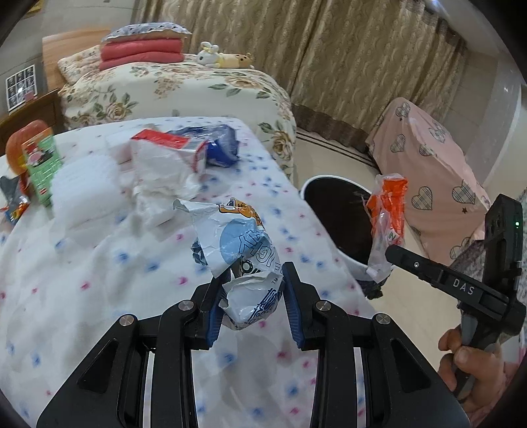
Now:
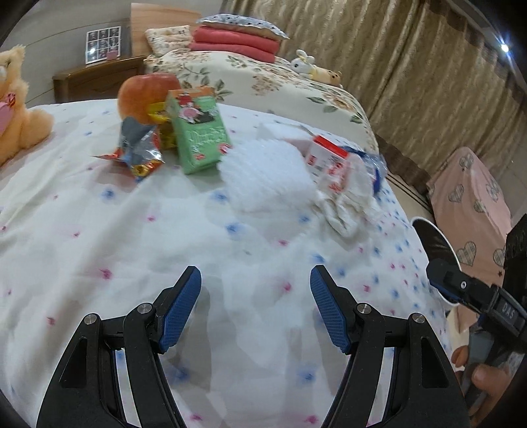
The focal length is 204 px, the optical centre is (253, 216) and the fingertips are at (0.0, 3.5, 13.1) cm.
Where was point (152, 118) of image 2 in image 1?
[22, 168]
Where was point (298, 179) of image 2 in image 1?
[90, 189]
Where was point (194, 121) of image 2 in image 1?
[38, 163]
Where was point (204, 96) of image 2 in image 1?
[45, 138]
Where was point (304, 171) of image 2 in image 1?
[98, 179]
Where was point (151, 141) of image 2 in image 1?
[20, 189]
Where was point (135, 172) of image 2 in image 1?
[12, 217]
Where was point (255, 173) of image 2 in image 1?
[59, 195]
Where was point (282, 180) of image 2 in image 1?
[77, 194]
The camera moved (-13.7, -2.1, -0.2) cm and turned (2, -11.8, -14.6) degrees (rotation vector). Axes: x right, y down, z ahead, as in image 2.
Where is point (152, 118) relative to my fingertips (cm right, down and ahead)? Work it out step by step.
Same point in image 1: (22, 168)
Lens distortion: too large to triangulate
Depth ≈ 18.6 cm
Right of the camera ≈ -11.2 cm
Down from the camera ≈ -10.9 cm
Offset = (right, down, depth) − fingertips = (-11.2, -10.9, 18.6) − (0.0, 3.5, 13.1) = (-11.2, -14.4, 5.5) cm
If I closed now, would that point be between the fingertips? no
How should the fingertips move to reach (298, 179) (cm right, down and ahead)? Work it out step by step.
Same point in image 1: (90, 189)
Lens distortion: too large to triangulate
Depth ≈ 16.5 cm
Right of the camera = (x − centre x) × depth / focal length = (298 − 253) × 16.5 / 204 = 3.6 cm
Down from the camera = (y − centre y) × depth / focal length = (179 − 216) × 16.5 / 204 = -3.0 cm
Offset = (right, down, depth) − fingertips = (3.6, -3.0, 16.5) − (0.0, 3.5, 13.1) = (3.6, -6.5, 3.4) cm
If I closed now, would that point be between the fingertips? no
